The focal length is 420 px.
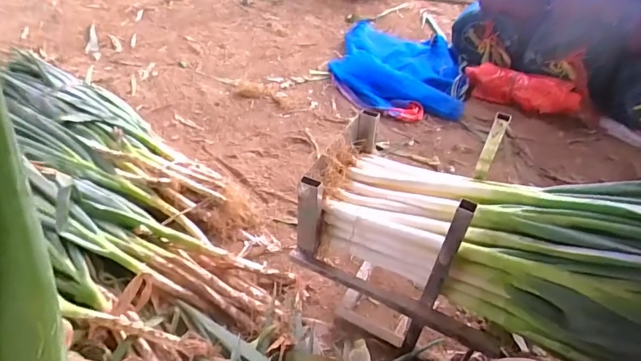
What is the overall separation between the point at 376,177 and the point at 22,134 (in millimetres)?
840

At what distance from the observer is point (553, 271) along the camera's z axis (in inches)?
23.25

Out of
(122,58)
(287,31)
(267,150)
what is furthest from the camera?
(287,31)

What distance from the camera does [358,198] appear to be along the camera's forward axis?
787 millimetres

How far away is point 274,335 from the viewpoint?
772 millimetres

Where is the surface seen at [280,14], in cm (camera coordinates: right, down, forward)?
(-18.1, -75.3, 193.2)

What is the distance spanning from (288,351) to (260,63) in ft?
3.790

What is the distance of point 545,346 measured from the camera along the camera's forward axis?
0.658 m

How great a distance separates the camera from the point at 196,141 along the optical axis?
1.270m

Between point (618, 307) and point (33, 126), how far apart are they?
1.207m

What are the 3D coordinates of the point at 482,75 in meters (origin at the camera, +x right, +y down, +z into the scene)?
(0.553, -0.358, 1.450)

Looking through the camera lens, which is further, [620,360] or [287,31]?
[287,31]

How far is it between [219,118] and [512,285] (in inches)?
39.38

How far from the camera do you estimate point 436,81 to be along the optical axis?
4.942 ft

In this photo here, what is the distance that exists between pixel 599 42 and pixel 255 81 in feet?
4.031

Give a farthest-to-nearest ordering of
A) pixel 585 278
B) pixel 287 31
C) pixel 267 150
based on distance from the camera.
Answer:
pixel 287 31 → pixel 267 150 → pixel 585 278

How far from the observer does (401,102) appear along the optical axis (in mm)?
1437

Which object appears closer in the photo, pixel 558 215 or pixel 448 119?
pixel 558 215

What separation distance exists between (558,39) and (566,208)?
3.385 feet

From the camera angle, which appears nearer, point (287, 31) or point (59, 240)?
point (59, 240)

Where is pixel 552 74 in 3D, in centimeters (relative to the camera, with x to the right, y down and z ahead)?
(76.7, -34.9, 140.5)

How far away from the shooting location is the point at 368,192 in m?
0.792

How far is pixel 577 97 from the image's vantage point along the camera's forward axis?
1273mm
